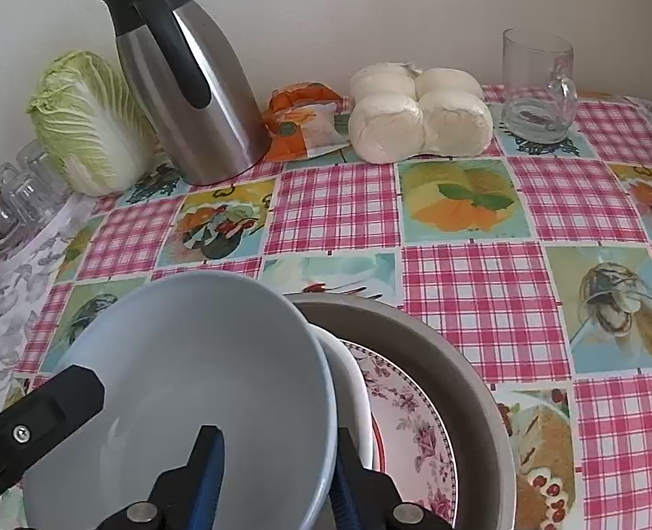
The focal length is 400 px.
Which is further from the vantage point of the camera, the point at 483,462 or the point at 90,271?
the point at 90,271

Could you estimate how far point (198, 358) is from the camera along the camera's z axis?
139mm

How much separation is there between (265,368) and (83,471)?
8.0 centimetres

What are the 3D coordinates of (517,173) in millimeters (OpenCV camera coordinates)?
(192, -97, 361)

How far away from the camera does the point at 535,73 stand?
33.7 centimetres

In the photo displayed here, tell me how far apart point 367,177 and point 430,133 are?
0.259 feet

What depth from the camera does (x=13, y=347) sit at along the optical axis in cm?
36.5

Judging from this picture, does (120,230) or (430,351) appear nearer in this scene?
(430,351)

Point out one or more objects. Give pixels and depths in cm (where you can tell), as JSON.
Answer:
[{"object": "table", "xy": [556, 278], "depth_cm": 28.2}, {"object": "glass mug", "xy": [536, 83]}, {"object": "grey metal pan", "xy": [478, 395], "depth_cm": 18.1}, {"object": "blue bowl", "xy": [192, 395], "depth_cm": 13.6}, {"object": "floral plate", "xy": [419, 427], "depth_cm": 18.7}, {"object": "white bowl", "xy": [351, 388], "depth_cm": 13.4}]

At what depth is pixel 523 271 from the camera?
0.292m

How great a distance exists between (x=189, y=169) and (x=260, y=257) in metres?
0.177

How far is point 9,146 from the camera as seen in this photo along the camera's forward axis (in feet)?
1.964

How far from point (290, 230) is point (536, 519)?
306mm

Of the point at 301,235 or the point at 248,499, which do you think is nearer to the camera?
the point at 248,499

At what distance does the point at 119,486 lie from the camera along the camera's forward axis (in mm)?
116

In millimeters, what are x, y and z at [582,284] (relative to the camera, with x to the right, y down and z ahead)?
(206, 6, 273)

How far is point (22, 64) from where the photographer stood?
47.5 centimetres

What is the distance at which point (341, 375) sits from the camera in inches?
5.39
